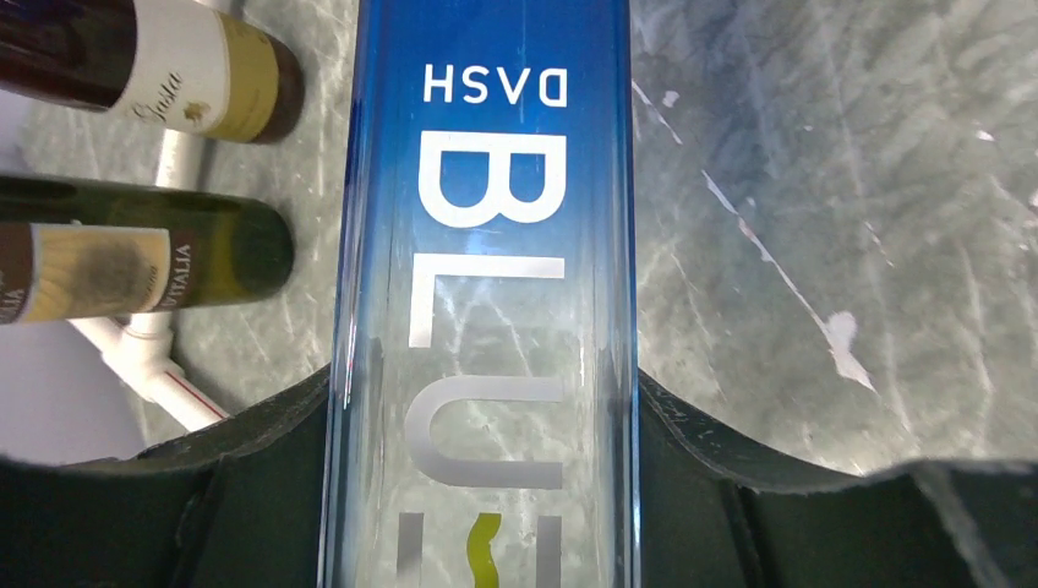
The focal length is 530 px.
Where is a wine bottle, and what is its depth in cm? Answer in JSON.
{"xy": [113, 248], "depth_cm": 26.4}
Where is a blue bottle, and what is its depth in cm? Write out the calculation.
Position in the image: (481, 489)
Opposite edges: (339, 294), (633, 294)
Size in the image = 633 - 339 = 294 px
Physical size ≈ 5.8 cm
Distance from the camera = focal length · physical size / size in the image = 530 · 5.8 / 294 = 10.5 cm
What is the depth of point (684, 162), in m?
0.24
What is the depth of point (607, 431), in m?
0.10
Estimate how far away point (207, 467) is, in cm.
6.6
